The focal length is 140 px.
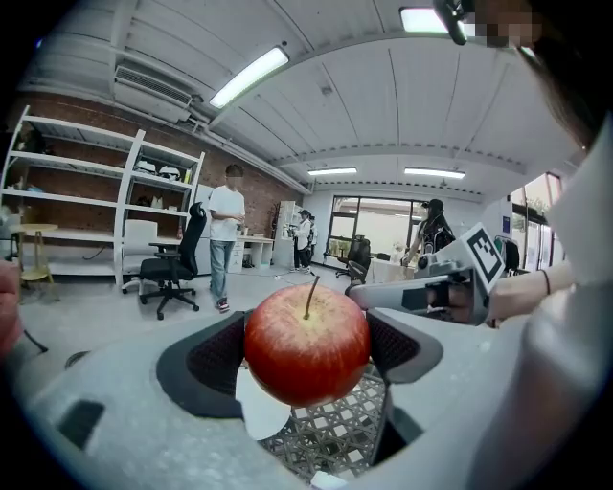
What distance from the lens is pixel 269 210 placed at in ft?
13.479

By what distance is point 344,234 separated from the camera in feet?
16.266

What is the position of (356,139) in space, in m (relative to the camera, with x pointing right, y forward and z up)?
(0.939, 2.324, 1.941)

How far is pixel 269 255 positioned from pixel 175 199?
2433 mm

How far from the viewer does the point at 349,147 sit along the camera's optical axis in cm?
263.9

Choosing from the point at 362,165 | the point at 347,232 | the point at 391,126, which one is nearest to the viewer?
the point at 391,126

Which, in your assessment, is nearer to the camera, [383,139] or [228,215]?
[228,215]

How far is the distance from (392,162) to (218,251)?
3.743 metres

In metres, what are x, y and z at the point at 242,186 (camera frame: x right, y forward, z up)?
(-1.556, 3.237, 1.362)

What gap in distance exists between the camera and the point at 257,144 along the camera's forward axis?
2.952 metres

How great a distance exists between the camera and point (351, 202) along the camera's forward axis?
191.11 inches

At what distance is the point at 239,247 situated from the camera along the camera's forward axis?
9.163ft

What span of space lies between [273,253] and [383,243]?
3.458 metres

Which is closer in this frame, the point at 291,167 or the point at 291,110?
the point at 291,110

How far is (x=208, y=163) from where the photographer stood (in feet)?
7.893

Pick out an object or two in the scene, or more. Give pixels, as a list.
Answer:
- apple (306, 345)
- white plate (259, 416)

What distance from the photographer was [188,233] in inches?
54.54

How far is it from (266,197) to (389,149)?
321.9 cm
